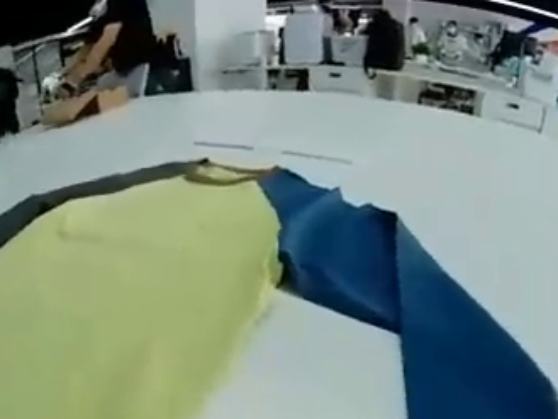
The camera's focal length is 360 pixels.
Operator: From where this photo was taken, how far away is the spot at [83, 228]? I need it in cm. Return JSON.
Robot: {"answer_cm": 36.2}
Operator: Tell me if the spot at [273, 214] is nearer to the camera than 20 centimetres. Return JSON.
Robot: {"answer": false}
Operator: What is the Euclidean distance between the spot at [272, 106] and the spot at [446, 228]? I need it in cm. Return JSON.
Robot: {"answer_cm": 68.6}
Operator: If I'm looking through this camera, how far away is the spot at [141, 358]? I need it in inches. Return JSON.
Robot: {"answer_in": 7.6}
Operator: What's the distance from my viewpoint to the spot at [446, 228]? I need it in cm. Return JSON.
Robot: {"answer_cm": 32.1}
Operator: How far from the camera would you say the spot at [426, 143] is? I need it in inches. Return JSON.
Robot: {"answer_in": 23.2}
